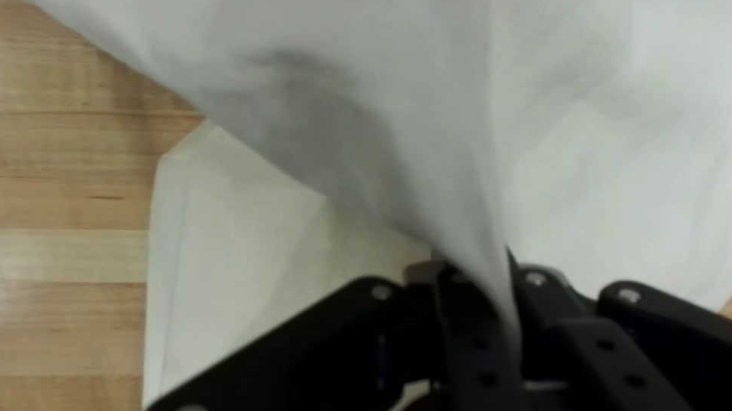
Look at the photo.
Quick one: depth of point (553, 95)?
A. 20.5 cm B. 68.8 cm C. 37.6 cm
A. 20.5 cm
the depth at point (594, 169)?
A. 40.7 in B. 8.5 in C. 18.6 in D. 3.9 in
B. 8.5 in
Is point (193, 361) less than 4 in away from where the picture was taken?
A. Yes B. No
B. No
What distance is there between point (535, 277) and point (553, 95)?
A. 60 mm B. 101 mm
B. 101 mm
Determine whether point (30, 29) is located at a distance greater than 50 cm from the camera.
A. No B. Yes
A. No
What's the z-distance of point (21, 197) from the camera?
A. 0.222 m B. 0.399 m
A. 0.222 m
